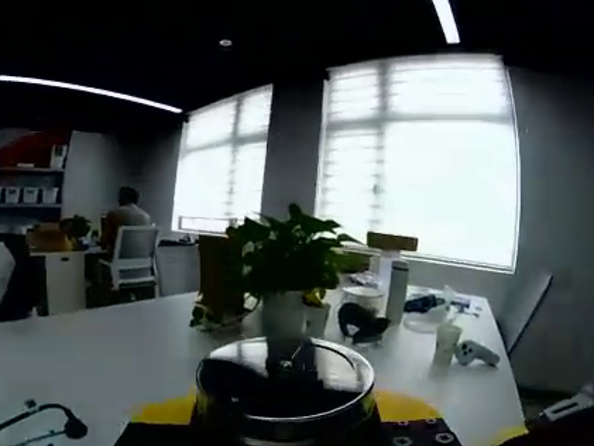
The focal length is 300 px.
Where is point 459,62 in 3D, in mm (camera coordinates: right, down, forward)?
(1373, -1421, 2002)

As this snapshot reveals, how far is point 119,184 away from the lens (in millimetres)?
4407

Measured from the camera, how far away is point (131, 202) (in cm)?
251.5

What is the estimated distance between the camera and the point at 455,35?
166.0 centimetres

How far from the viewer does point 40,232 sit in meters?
1.92

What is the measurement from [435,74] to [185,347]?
8.628ft

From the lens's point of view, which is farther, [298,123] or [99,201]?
[99,201]

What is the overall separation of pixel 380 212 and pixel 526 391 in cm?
188.9

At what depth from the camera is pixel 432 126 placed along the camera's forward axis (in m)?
2.16

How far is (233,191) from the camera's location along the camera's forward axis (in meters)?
3.37

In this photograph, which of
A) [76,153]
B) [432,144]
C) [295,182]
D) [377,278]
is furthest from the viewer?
[76,153]

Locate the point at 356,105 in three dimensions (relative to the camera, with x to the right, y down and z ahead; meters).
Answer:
(0.542, -1.096, 2.556)

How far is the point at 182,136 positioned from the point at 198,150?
1.580ft

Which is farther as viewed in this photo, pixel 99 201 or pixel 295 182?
pixel 99 201

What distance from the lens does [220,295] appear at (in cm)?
94.7

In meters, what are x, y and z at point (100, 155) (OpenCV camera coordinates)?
(-3.230, -1.239, 4.105)

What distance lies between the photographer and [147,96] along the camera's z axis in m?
3.56

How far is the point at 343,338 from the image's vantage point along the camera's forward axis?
80.2cm

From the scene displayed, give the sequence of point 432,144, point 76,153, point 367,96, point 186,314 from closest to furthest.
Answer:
point 186,314 → point 432,144 → point 367,96 → point 76,153

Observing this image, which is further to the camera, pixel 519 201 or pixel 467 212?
pixel 467 212

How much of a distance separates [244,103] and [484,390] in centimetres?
357.7

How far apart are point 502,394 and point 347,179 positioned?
7.366 feet

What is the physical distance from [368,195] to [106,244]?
2.39m
